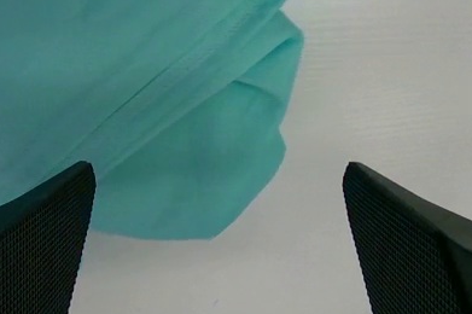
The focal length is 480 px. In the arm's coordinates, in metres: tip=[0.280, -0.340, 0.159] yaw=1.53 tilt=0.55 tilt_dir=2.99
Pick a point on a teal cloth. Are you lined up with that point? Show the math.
Teal cloth: at (40, 23)
Spot straight below the gripper: (207, 95)
Offset right in the image ~ -0.075 m
Offset up in the image ~ 0.037 m
Image right, in the arm's axes = (cos(yaw), sin(yaw)) = (cos(1.53), sin(1.53)) = (0.041, 0.999)
Image up, in the arm's axes = (-sin(yaw), cos(yaw)) = (-0.999, 0.041)
Move = offset right * image right + offset up * image up = -0.075 * (0.041, 0.999) + 0.037 * (-0.999, 0.041) = (-0.040, -0.073) m
Target = tip + move = (0.280, -0.340) + (-0.040, -0.073) = (0.240, -0.413) m
Distance to move = sqrt((-0.040)**2 + (-0.073)**2) = 0.083 m
Lined up (within 0.02 m)? 0.083 >= 0.02, so no
